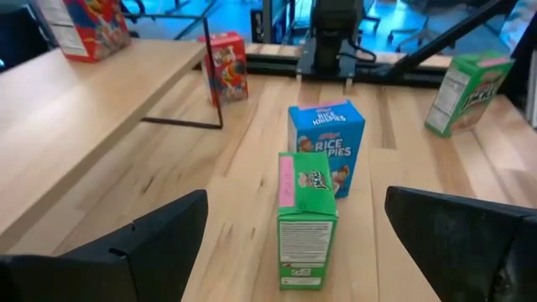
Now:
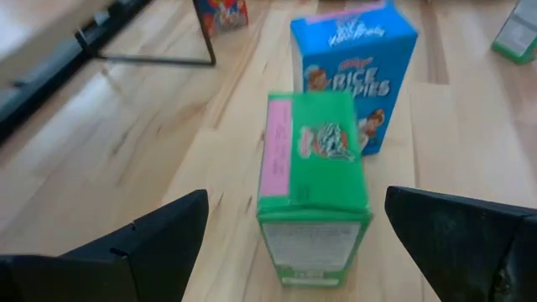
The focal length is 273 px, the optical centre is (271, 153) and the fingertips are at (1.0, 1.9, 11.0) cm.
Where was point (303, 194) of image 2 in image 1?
[302, 205]
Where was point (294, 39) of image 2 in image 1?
[291, 119]
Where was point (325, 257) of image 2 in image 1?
[312, 252]
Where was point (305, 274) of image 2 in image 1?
[299, 271]
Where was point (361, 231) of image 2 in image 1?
[333, 229]
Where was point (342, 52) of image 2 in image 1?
[321, 129]
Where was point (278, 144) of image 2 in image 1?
[286, 181]
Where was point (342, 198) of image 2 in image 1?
[323, 208]
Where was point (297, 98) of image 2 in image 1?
[296, 155]
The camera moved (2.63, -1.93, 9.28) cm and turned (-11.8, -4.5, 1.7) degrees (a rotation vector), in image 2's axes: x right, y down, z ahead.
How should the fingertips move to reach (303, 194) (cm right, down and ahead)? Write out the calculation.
In image 1: (302, 205)
Lens distortion: small
Corrected for the turn = (302, 205) rotated by (11.8, 4.5, -1.7) degrees = (324, 147)
Shift in y = 147 - 194 = -47 px
Pixels from centre = 147 - 153 = -6 px
Depth = (focal length * move down - pixels from centre * move ahead) / shift = (273 * (-1.93) - (-6) * 9.28) / (-47) = (-526.89 - (-55.68)) / (-47) = -471.21 / (-47) = 10.0 cm
Right of the camera = (x - centre x) * depth / focal length = (303 - 271) * 10.0 / 273 = 1.2 cm
Down from the camera = (y - centre y) * depth / focal length = (194 - 153) * 10.0 / 273 = 1.5 cm
Offset = (right, down, depth) - fingertips = (1.2, 1.5, 10.0) - (1.0, 1.9, 11.0) = (0.2, -0.4, -1.0) cm
Between the fingers? yes
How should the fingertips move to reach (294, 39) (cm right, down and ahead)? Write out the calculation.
In image 1: (291, 119)
Lens distortion: small
Corrected for the turn = (291, 119) rotated by (11.8, 4.5, -1.7) degrees = (312, 58)
Shift in y = 58 - 39 = 19 px
Pixels from centre = 58 - 153 = -95 px
Depth = (focal length * move down - pixels from centre * move ahead) / shift = (273 * (-1.93) - (-95) * 9.28) / 19 = (-526.89 - (-881.6)) / 19 = 354.71 / 19 = 18.7 cm
Right of the camera = (x - centre x) * depth / focal length = (294 - 271) * 18.7 / 273 = 1.6 cm
Down from the camera = (y - centre y) * depth / focal length = (39 - 153) * 18.7 / 273 = -7.8 cm
Offset = (right, down, depth) - fingertips = (1.6, -7.8, 18.7) - (1.0, 1.9, 11.0) = (0.6, -9.7, 7.7) cm
Between the fingers? no
